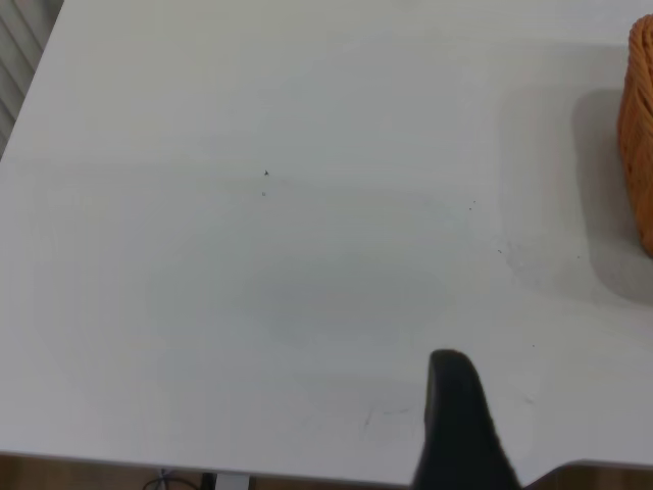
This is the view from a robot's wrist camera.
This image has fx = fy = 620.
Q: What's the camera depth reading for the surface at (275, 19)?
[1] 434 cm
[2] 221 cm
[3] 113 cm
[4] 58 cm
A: 4
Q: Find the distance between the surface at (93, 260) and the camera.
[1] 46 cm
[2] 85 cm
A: 1
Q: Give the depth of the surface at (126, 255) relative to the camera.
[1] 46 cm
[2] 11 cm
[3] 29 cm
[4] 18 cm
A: 1
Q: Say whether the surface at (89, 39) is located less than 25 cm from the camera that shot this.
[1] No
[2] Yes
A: 1
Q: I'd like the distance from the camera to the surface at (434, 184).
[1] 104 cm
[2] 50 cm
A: 2
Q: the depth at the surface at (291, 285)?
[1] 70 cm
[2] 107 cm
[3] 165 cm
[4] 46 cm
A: 4
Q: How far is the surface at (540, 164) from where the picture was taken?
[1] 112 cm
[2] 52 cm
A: 2
